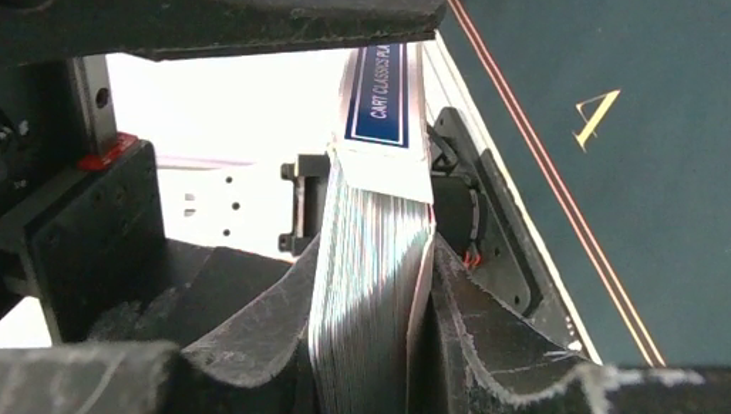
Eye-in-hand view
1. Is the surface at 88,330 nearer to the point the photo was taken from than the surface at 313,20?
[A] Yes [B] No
B
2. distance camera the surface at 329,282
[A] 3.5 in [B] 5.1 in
A
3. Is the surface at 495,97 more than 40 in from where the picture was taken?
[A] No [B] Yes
A
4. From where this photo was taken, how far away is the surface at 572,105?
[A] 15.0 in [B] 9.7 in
A
